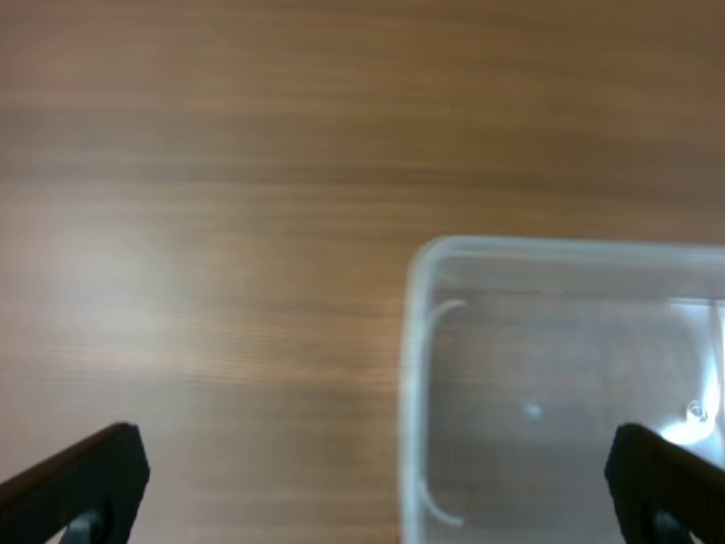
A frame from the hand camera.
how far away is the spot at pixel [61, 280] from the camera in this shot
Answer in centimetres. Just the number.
33

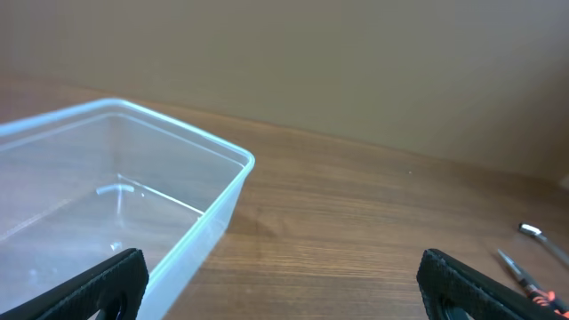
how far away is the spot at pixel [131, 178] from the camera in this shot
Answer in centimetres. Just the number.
36

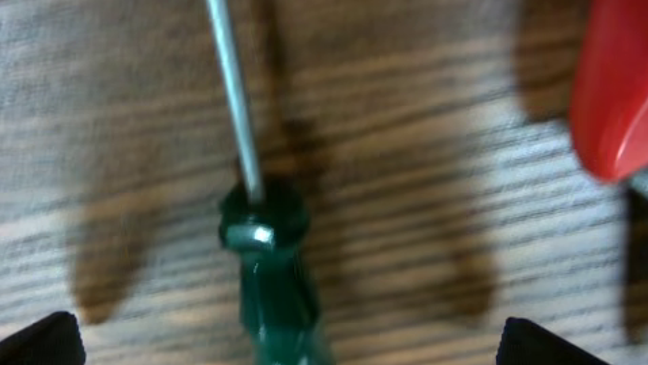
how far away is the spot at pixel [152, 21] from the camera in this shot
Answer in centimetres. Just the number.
6

